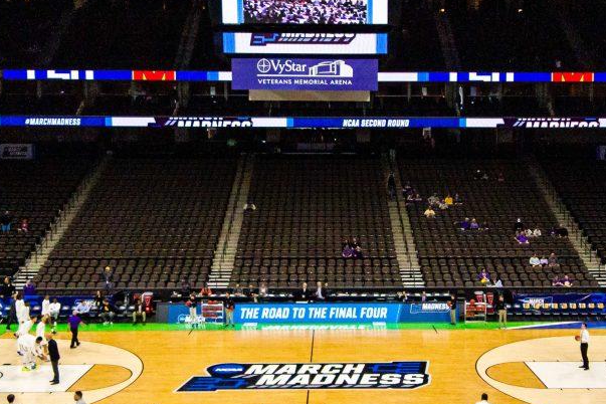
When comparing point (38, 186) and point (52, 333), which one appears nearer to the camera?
point (52, 333)

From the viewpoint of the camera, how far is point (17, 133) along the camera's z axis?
49203 millimetres

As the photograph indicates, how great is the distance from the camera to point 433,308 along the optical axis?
3479cm

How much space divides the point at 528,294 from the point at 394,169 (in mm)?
12710

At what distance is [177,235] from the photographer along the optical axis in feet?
132

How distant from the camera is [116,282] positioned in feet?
121

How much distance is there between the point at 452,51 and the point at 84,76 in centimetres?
1848

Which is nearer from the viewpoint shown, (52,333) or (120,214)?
(52,333)

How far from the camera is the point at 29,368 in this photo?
87.8ft

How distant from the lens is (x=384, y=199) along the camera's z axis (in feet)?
144

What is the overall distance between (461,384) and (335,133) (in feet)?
88.3

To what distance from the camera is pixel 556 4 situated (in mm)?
51521

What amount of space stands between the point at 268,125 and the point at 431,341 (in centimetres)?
1670

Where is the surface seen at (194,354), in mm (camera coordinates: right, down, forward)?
(-3441, 4824, 28717)

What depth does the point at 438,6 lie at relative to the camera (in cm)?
5195

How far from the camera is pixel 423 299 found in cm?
3548

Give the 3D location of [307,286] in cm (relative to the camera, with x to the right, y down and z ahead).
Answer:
(15, 333, 3572)

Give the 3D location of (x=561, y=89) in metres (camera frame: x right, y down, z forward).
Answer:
(13.42, -5.81, 48.44)

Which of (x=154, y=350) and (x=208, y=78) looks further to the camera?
(x=208, y=78)

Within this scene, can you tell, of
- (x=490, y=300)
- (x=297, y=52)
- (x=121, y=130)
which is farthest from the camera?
(x=121, y=130)

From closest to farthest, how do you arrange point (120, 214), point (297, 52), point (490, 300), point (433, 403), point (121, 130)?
point (433, 403)
point (297, 52)
point (490, 300)
point (120, 214)
point (121, 130)

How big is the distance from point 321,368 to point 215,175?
21.2 meters

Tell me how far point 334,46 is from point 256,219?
1551 centimetres
